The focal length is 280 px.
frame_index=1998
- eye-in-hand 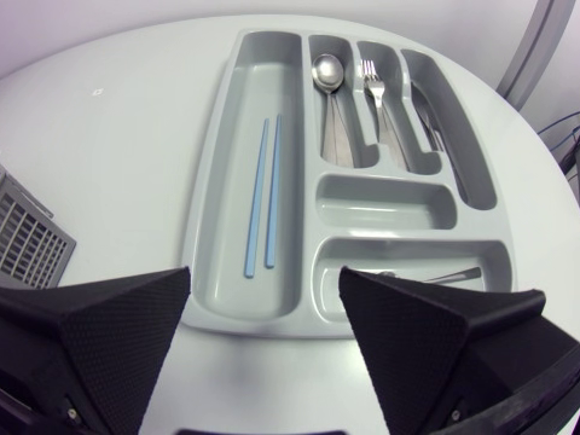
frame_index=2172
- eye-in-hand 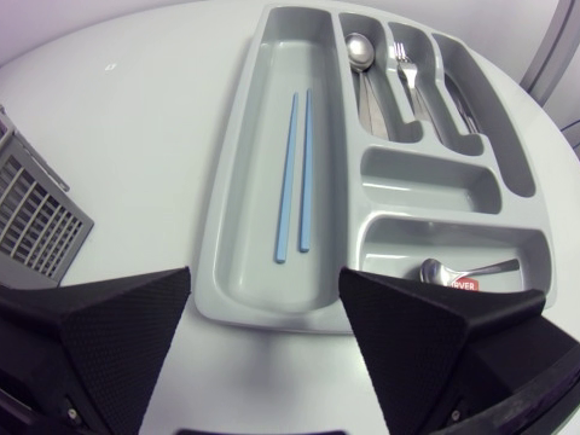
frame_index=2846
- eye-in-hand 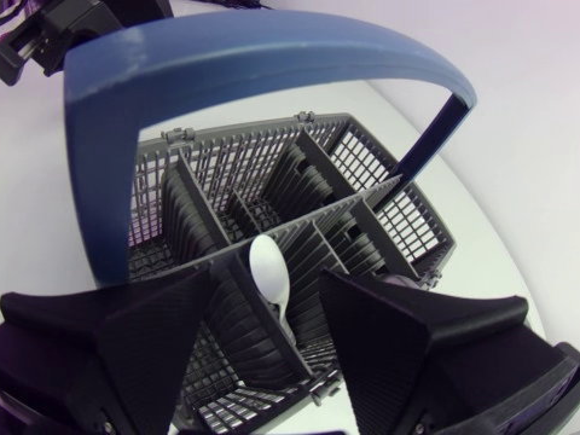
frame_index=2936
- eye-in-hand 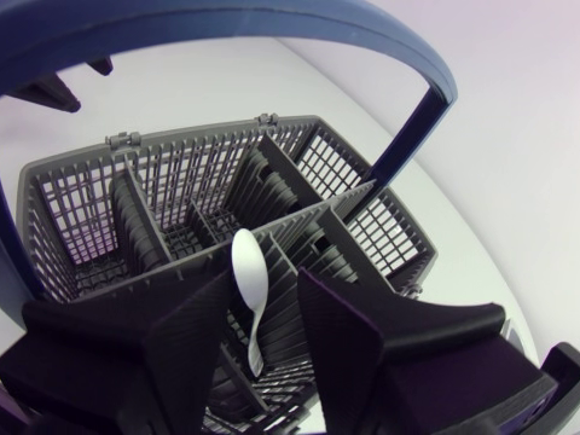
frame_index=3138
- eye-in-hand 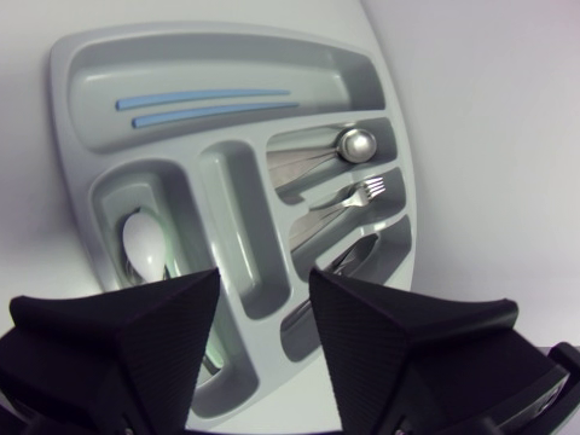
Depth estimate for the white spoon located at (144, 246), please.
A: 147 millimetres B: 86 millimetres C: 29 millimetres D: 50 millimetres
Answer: A
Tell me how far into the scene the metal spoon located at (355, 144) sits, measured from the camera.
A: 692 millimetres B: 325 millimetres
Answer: B
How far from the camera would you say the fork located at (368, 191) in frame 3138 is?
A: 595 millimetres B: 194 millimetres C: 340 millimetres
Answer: C
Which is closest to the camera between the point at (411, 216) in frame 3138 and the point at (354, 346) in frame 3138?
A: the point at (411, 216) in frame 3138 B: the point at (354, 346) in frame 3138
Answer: B
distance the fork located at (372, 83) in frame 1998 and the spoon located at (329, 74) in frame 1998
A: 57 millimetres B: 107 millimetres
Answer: A
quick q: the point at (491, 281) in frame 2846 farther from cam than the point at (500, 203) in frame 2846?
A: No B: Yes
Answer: A
